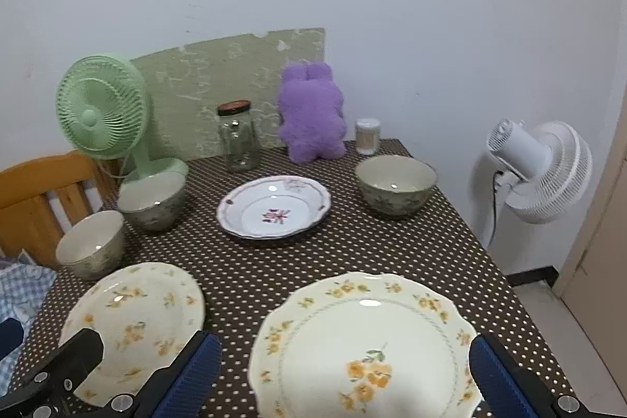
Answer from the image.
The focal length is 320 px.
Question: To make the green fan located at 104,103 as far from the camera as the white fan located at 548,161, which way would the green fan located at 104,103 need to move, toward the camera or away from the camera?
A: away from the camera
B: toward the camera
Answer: A: away from the camera

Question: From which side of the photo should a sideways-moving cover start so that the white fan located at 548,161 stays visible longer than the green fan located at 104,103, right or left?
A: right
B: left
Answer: B: left

